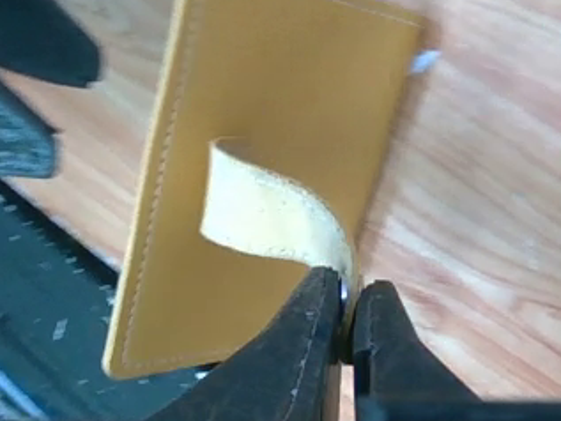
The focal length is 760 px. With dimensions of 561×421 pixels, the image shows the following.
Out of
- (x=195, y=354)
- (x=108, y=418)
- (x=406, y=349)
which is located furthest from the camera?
(x=108, y=418)

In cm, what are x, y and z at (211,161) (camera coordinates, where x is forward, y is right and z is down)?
(17.8, -1.5, -1.1)

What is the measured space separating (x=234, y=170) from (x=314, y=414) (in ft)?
0.299

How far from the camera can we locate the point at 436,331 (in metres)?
0.222

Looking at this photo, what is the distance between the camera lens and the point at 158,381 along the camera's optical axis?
285 mm

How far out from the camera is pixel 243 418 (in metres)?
0.079

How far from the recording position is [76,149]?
294 mm

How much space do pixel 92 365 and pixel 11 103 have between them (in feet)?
0.460

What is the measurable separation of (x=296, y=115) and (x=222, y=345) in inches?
2.53

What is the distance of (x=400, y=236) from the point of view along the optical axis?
8.86 inches

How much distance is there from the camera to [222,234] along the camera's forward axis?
178 millimetres

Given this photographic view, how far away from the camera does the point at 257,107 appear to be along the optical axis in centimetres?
18.3

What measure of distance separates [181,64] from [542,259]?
0.109 meters

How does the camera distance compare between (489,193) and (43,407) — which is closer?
(489,193)

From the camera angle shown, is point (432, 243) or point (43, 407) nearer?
point (432, 243)

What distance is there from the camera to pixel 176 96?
6.77 inches

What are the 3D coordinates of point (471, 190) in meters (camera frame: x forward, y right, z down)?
(0.212, 0.055, -0.006)

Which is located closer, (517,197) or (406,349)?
(406,349)

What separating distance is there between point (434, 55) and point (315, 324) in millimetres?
126

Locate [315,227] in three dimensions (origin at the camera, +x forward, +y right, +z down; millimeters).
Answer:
(157, 8, 3)

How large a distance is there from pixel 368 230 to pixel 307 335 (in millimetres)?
127

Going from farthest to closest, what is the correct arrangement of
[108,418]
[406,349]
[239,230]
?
[108,418] → [239,230] → [406,349]

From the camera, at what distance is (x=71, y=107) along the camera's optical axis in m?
0.294
